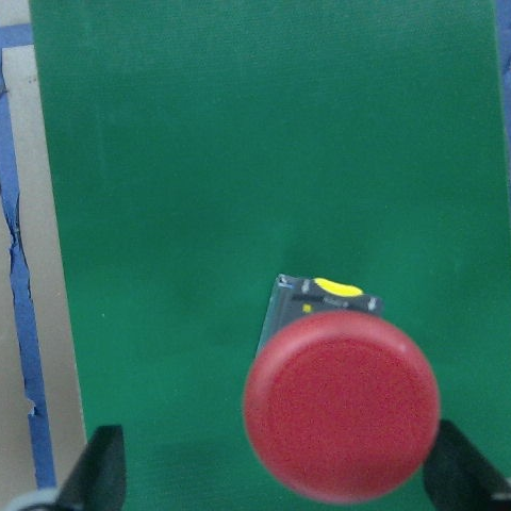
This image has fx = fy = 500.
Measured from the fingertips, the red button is 4.4 cm away.
